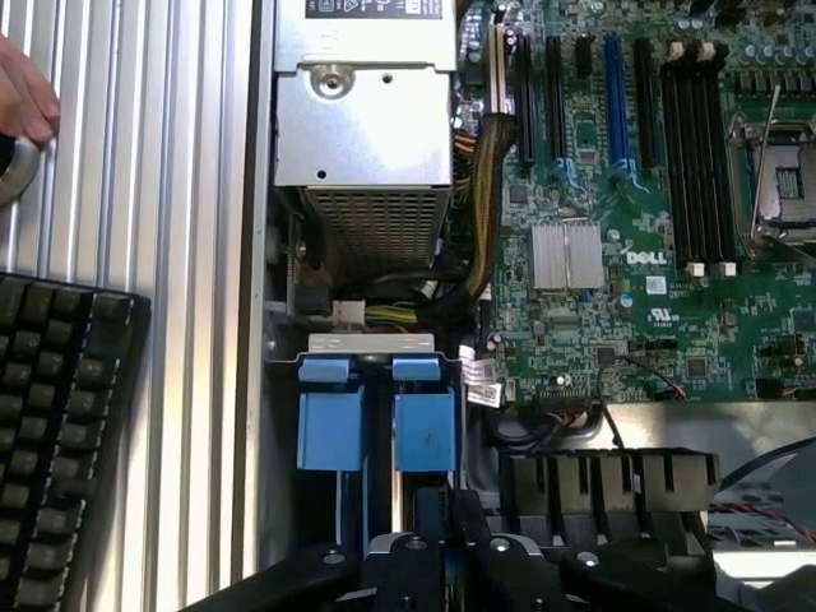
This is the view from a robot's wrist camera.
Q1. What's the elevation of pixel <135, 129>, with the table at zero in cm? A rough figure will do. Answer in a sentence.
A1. Its height is 0 centimetres.

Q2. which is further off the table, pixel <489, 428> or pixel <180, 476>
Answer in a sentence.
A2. It's pixel <489, 428>.

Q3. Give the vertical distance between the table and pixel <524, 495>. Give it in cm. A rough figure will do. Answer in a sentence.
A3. Its height is 9 centimetres.

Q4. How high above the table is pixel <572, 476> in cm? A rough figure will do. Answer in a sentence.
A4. It's 9 centimetres up.

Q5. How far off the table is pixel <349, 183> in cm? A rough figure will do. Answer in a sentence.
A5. Its height is 17 centimetres.

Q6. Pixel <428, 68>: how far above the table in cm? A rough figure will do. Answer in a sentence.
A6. It's 17 centimetres up.

